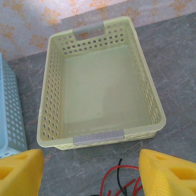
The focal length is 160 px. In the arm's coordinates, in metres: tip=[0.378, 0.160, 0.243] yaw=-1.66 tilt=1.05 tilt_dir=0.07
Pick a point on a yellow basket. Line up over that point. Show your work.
Yellow basket: pixel (99, 90)
Going straight down, the gripper lands at: (124, 185)
Error right in the picture ~ -0.037 m
Error up in the picture ~ 0.203 m
Picture right, in the arm's axes = (cos(yaw), sin(yaw)) = (cos(-1.66), sin(-1.66)) = (-0.089, -0.996)
Picture up, in the arm's axes = (-sin(yaw), cos(yaw)) = (0.996, -0.089)
Move = error right * picture right + error up * picture up = -0.037 * (-0.089, -0.996) + 0.203 * (0.996, -0.089) = (0.205, 0.019) m
Target = tip + move = (0.378, 0.160) + (0.205, 0.019) = (0.583, 0.179) m
Length of the move = sqrt(0.205**2 + 0.019**2) = 0.206 m
Lined up already (within 0.02 m)? 0.206 >= 0.02, so no
